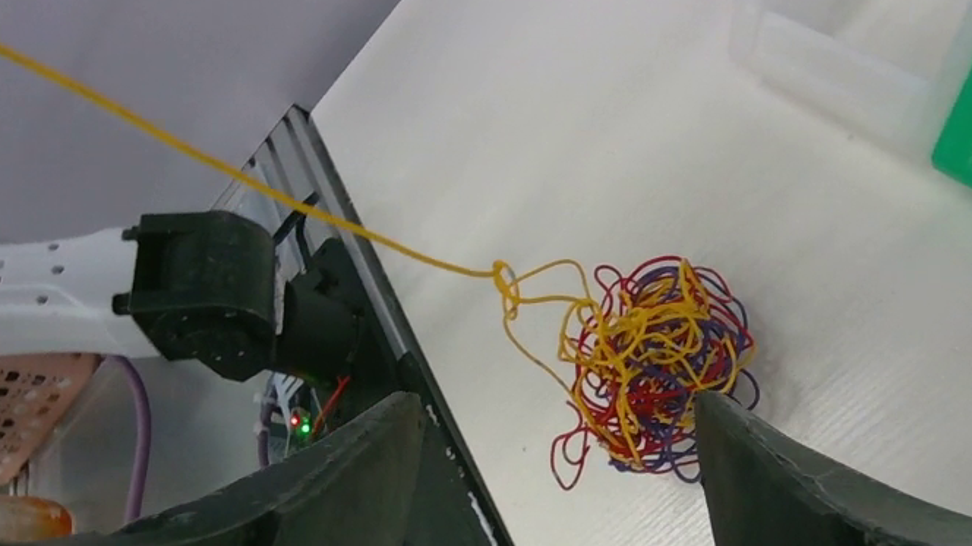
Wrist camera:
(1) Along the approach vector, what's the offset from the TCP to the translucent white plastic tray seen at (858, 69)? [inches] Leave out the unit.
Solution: 6.9
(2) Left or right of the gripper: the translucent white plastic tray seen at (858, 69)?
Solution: right
